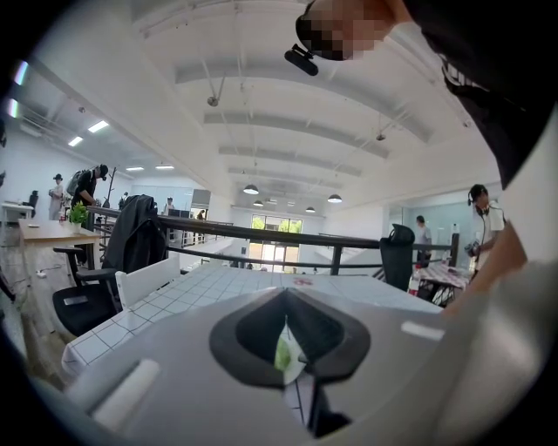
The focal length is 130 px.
Estimate the camera's range to the spot at pixel column 184, row 246. Roughly is fine. 3.1 m.
Which of the two, the spot at pixel column 361, row 117 or the spot at pixel column 186, row 179, is further from the camera? The spot at pixel column 186, row 179.
How much depth separates the spot at pixel column 183, row 281 from the spot at pixel column 214, row 238? Roughly is fine. 4.2 m.
Any idea how far the spot at pixel column 348, row 160 is from the spot at pixel column 184, row 246? Roughly is fine. 5.7 m.
Kindly provide the distance between the spot at pixel column 361, row 117 and the spot at pixel column 183, row 281. Roughly is fine. 3.8 m.
